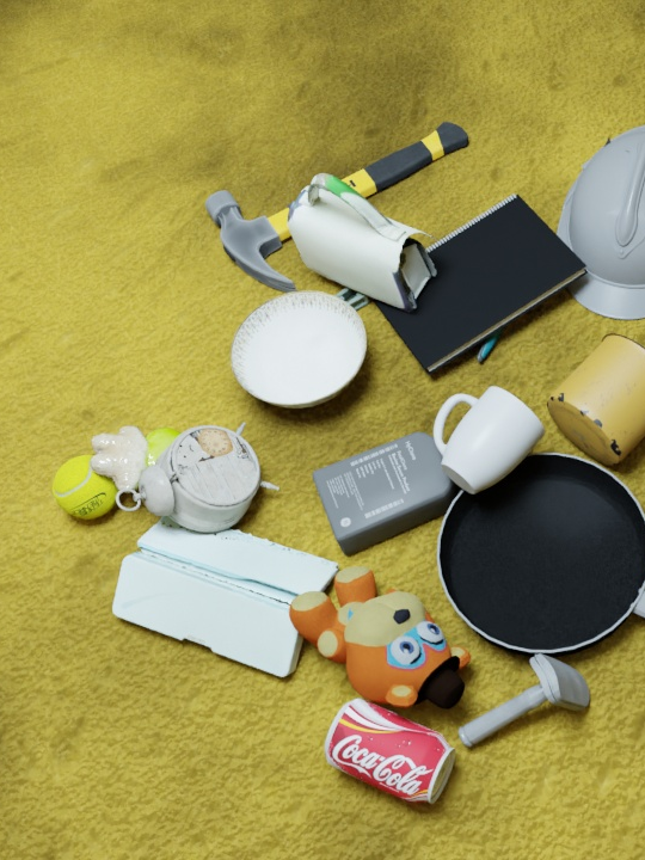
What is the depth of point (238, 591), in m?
1.042
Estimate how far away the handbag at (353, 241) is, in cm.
115.7
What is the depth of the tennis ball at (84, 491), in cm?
113.2
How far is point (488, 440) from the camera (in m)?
1.033
